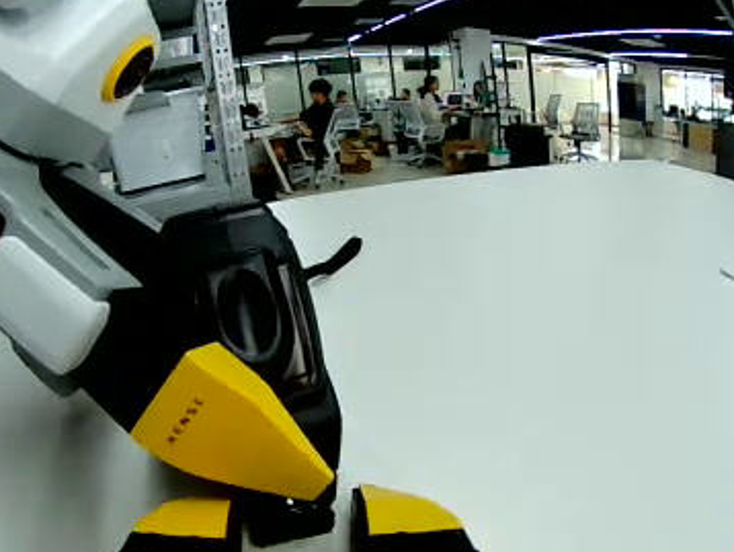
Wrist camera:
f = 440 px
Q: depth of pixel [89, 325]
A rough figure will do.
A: 0.07 m
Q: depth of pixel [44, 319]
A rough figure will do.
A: 0.07 m
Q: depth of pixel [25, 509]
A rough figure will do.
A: 0.11 m
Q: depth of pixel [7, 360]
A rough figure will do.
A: 0.21 m
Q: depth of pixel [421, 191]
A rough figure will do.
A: 0.55 m
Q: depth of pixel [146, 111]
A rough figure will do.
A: 0.98 m
